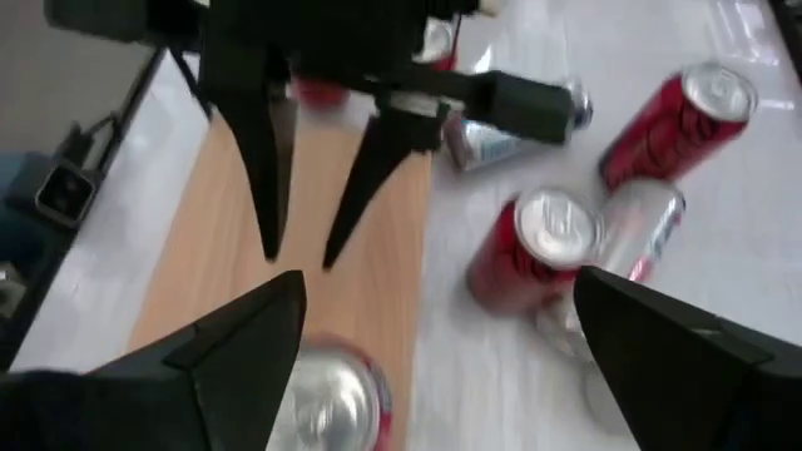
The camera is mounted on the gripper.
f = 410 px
### From the camera's view, would pushing the red can @ (694, 114) on its left side make it slide toward the silver-topped can @ (480, 145)?
1: no 2: yes
1

### With the camera's rightward direction counted as positive, is the sideways correction the gripper needs to line up with the silver-topped can @ (480, 145) positive or negative?
1: negative 2: positive
2

### If this photo were flipped left to right, which half would the silver can @ (644, 211) appear in, right or left?
1: left 2: right
1

### Measuring sideways from the red can @ (694, 114), which edge of the frame, left or right, could a ruler reach in the shortest distance?
1: right 2: left
1

### Stitching this image onto the right end of a panorama, would the silver can @ (644, 211) sit nearer the stitch line than the far edge?
1: yes 2: no
2

